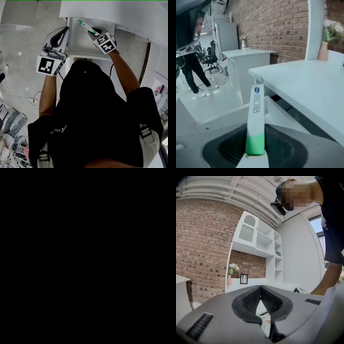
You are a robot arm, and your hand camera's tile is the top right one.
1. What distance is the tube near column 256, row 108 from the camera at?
0.12 metres
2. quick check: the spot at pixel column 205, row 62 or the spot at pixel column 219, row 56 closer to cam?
the spot at pixel column 219, row 56
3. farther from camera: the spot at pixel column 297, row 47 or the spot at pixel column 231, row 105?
the spot at pixel column 231, row 105
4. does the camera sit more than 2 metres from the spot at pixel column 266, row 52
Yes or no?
no
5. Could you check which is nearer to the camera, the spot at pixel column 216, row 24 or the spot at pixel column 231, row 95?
the spot at pixel column 231, row 95
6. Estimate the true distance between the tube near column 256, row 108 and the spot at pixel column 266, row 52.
0.94 metres
